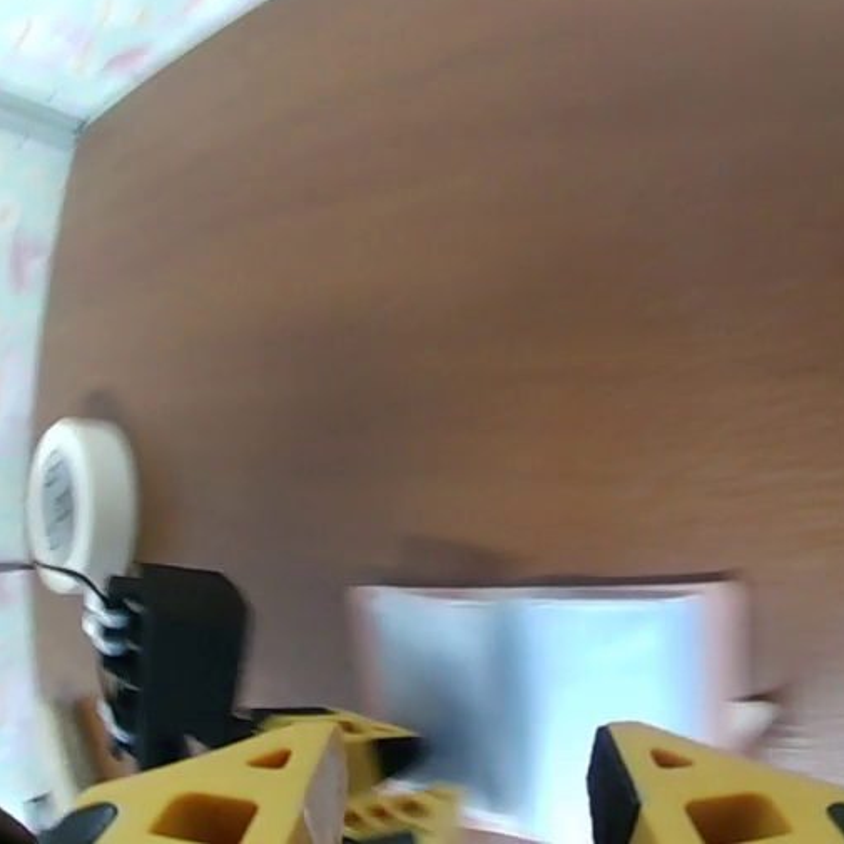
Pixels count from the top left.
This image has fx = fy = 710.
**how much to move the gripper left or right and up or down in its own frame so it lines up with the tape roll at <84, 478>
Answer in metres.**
0.260 metres to the left; 0.145 metres down.

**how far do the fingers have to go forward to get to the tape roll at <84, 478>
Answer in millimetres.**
257 millimetres.

